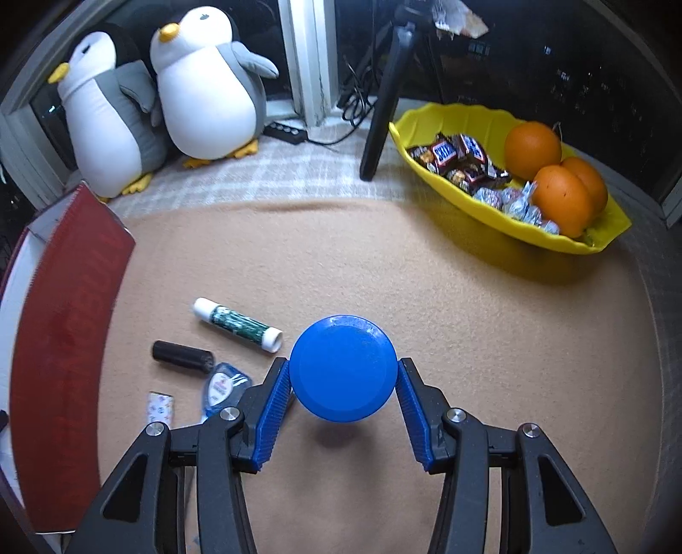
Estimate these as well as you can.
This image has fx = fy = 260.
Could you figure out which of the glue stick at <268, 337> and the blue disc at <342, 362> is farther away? The glue stick.
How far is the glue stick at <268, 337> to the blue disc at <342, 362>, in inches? Approx. 2.7 inches.
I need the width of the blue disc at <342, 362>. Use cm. Approx. 4.7 centimetres.
